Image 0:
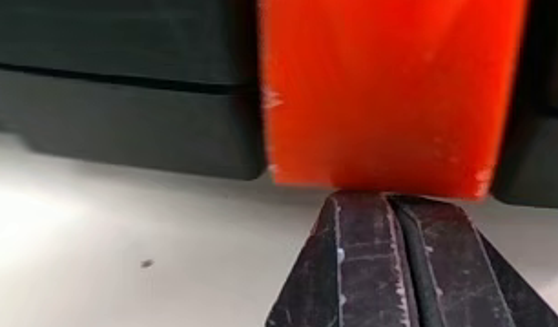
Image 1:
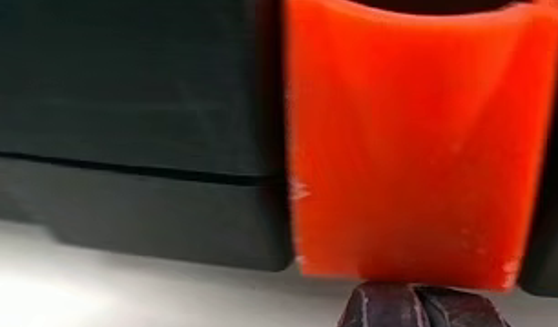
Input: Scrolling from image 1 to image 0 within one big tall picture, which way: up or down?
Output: down
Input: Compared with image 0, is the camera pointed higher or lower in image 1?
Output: higher
